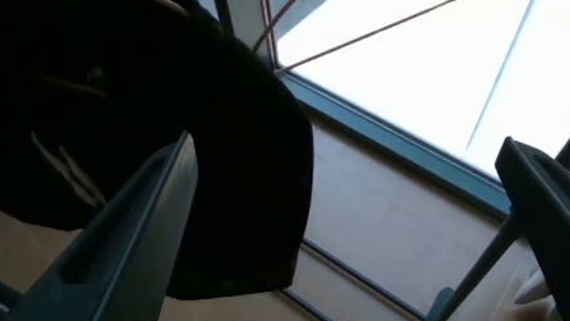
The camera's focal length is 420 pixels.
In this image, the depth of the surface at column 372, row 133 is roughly 1.442 metres.
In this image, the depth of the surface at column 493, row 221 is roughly 1.268 metres.
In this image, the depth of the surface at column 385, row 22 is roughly 1.194 metres.
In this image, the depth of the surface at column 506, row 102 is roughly 1.068 metres.
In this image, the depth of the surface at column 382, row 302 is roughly 1.168 metres.
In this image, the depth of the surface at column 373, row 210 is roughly 1.336 metres.
